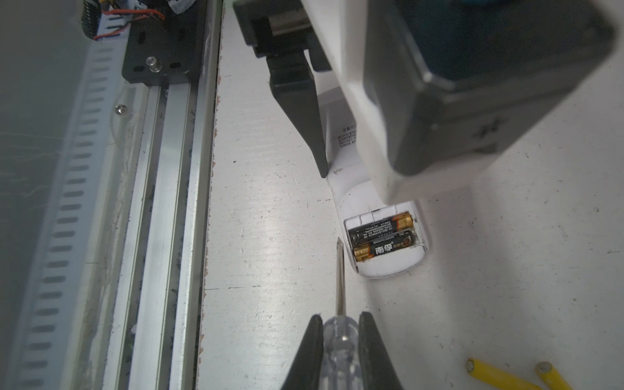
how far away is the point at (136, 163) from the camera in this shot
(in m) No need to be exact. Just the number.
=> 0.20
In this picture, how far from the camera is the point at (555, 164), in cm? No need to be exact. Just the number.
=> 18
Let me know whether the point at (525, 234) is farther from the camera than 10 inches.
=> No
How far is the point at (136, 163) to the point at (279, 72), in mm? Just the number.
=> 176
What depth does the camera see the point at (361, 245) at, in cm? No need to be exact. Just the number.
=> 15
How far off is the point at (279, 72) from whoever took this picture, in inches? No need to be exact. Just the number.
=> 4
